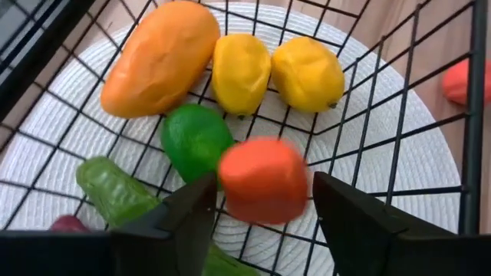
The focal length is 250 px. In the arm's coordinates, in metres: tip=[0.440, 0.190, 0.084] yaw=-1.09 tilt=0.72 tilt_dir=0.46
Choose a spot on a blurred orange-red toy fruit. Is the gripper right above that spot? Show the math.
Blurred orange-red toy fruit: pixel (263, 180)
Where the gripper would land: (270, 183)
Gap right in the image ≈ -0.003 m
Gap up in the image ≈ -0.002 m
Image right, in the arm's axes = (cos(yaw), sin(yaw)) = (cos(-1.09), sin(-1.09)) = (0.462, -0.887)
Image up, in the arm's axes = (-sin(yaw), cos(yaw)) = (0.887, 0.462)
Move = gap right × image right + gap up × image up = -0.003 × (0.462, -0.887) + (-0.002) × (0.887, 0.462) = (-0.003, 0.002) m
New position = tip + move = (0.440, 0.190) + (-0.003, 0.002) = (0.437, 0.192) m
Distance to move = √((-0.003)² + 0.002²) = 0.004 m
Lined up (within 0.02 m)? 0.004 < 0.02, so yes
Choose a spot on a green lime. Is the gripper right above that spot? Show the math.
Green lime: pixel (195, 139)
Where the gripper would land: (270, 183)
Gap right in the image ≈ -0.044 m
Gap up in the image ≈ 0.039 m
Image right, in the arm's axes = (cos(yaw), sin(yaw)) = (cos(-1.09), sin(-1.09)) = (0.462, -0.887)
Image up, in the arm's axes = (-sin(yaw), cos(yaw)) = (0.887, 0.462)
Move = gap right × image right + gap up × image up = -0.044 × (0.462, -0.887) + 0.039 × (0.887, 0.462) = (0.014, 0.057) m
New position = tip + move = (0.440, 0.190) + (0.014, 0.057) = (0.454, 0.247) m
Distance to move = √(0.014² + 0.057²) = 0.059 m
Lined up (within 0.02 m)? 0.059 ≥ 0.02, so no
